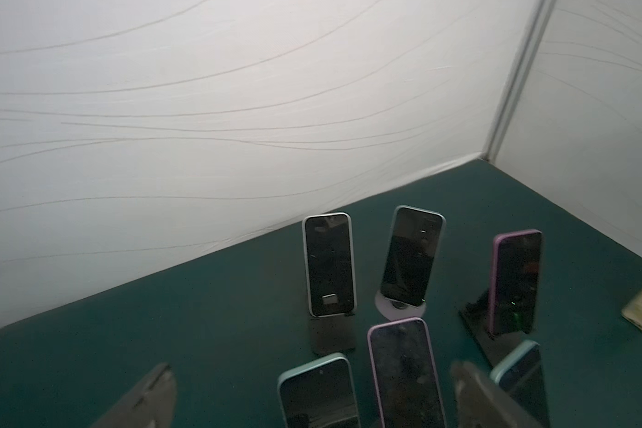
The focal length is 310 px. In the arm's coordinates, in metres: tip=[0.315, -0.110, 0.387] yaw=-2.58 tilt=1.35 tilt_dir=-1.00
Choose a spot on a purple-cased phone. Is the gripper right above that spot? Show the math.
Purple-cased phone: pixel (407, 396)
Going straight down, the gripper lands: below the image
Error right in the image ≈ 0.098 m
Error up in the image ≈ 0.101 m
Image right, in the arm's axes = (cos(yaw), sin(yaw)) = (cos(-2.58), sin(-2.58)) = (-0.846, -0.533)
Image up, in the arm's axes = (-sin(yaw), cos(yaw)) = (0.533, -0.846)
Move = error right × image right + error up × image up = 0.098 × (-0.846, -0.533) + 0.101 × (0.533, -0.846) = (-0.029, -0.138) m
Goal = tip + move = (0.315, -0.110) + (-0.029, -0.138) = (0.286, -0.248) m
Distance to move = √((-0.029)² + (-0.138)²) = 0.141 m
Lined up (within 0.02 m)? 0.141 ≥ 0.02, so no
